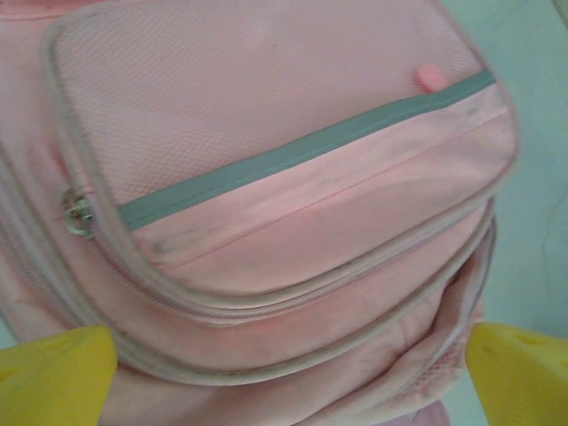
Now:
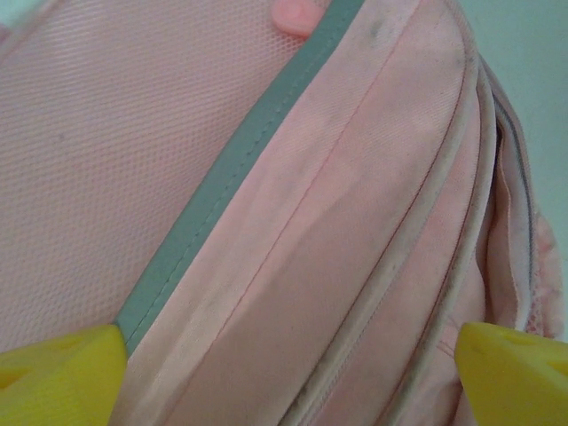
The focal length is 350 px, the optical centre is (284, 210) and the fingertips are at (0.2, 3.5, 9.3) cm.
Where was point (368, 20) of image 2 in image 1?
[470, 105]
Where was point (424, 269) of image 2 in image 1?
[423, 263]
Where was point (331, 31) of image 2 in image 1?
[448, 97]
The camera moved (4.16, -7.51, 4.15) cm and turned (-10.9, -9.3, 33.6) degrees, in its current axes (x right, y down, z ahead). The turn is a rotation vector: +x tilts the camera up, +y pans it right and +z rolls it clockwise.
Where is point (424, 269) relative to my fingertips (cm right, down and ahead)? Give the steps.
In image 1: (423, 263)
Lens distortion: small
Corrected for the turn = (423, 263) rotated by (10.9, 9.3, -33.6) degrees = (480, 90)
Shift in y = 90 − 269 = -179 px
Pixels from centre = 90 − 210 = -120 px
Depth = (focal length × move down − pixels from centre × move ahead) ÷ shift = (350 × (-7.51) − (-120) × 4.15) ÷ (-179) = (-2628.5 − (-498)) ÷ (-179) = -2130.5 ÷ (-179) = 11.9 cm
Right of the camera = (x − centre x) × depth ÷ focal length = (424 − 284) × 11.9 ÷ 350 = 4.8 cm
Down from the camera = (y − centre y) × depth ÷ focal length = (269 − 210) × 11.9 ÷ 350 = 2.0 cm
Offset = (right, down, depth) − fingertips = (4.8, 2.0, 11.9) − (0.2, 3.5, 9.3) = (4.6, -1.5, 2.6) cm
If I closed now, would that point be between the fingertips? no
